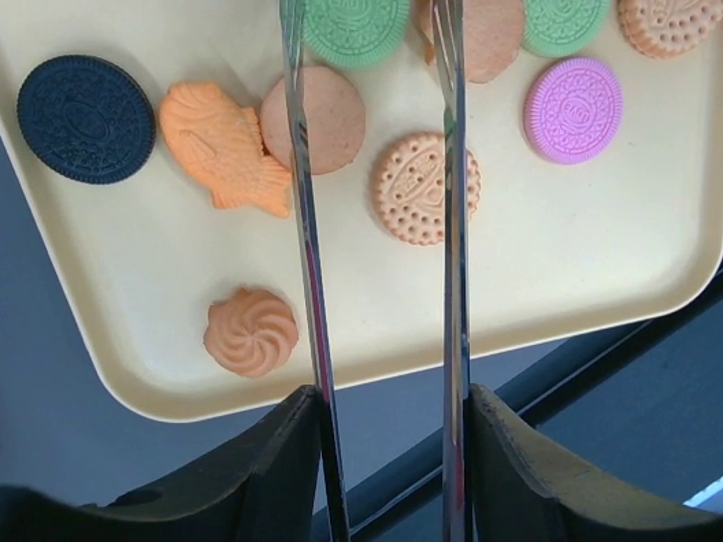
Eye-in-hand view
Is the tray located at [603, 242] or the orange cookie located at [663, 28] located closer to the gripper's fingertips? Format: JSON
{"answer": "tray"}
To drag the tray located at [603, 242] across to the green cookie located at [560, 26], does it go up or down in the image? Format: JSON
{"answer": "up"}
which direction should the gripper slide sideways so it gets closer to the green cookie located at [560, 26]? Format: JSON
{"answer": "right"}
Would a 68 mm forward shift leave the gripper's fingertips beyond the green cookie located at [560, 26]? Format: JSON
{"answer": false}
